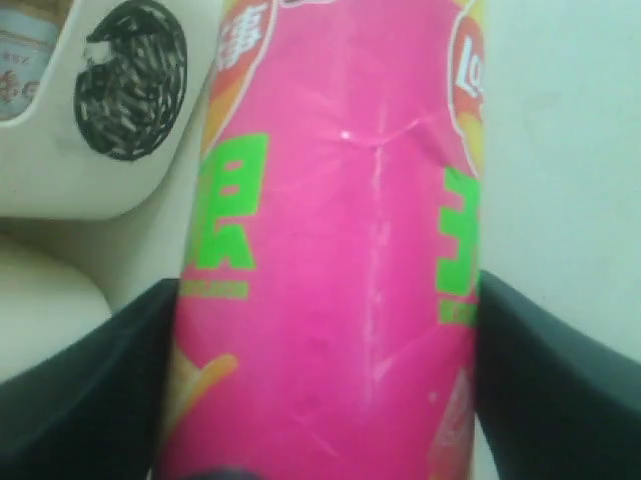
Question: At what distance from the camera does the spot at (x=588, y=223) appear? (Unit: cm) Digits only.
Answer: 18

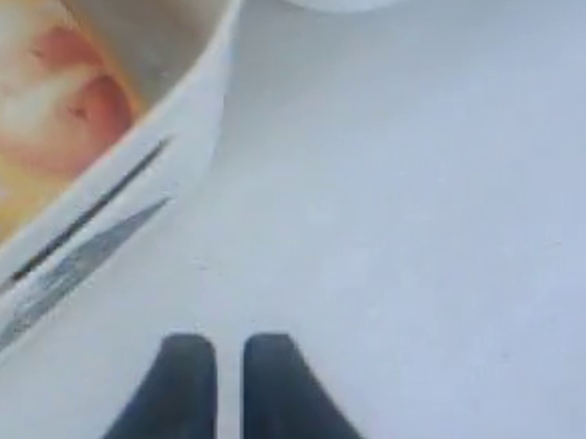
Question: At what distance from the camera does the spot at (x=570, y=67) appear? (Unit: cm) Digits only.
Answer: 36

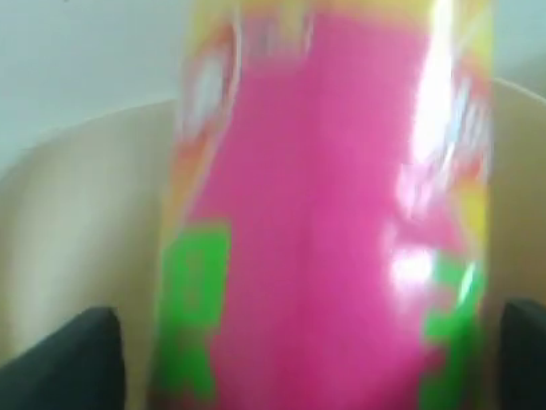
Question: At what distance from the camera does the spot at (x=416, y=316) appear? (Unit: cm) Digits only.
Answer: 10

